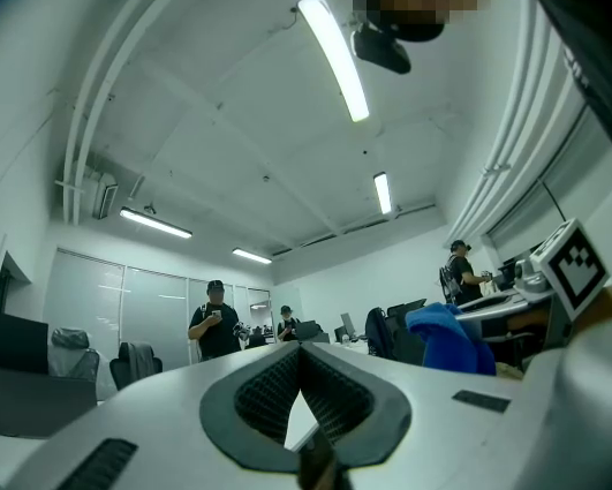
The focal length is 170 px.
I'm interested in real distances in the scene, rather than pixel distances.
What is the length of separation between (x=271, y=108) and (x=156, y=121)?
1403 millimetres

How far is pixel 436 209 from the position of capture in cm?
379.7

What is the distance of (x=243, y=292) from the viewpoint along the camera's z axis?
13.210 ft

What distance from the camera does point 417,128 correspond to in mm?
2120

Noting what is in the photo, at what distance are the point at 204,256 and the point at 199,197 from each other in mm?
1369

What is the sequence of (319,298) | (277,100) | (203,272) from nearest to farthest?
(277,100) → (203,272) → (319,298)

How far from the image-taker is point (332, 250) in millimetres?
4740

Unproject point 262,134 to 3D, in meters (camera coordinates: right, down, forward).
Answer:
(-0.547, -1.448, 2.024)

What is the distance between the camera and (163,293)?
7.582ft

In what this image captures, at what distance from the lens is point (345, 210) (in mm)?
3895

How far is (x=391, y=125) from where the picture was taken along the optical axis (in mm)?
2077

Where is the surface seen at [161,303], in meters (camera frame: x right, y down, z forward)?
(-2.377, 0.939, 2.225)

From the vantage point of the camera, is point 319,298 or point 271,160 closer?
point 271,160

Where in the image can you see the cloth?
[450,339]

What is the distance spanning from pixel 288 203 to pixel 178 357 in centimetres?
349.0

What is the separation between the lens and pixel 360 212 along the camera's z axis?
4.08m

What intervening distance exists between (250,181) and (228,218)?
114.8 cm

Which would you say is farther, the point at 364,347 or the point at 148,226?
the point at 148,226
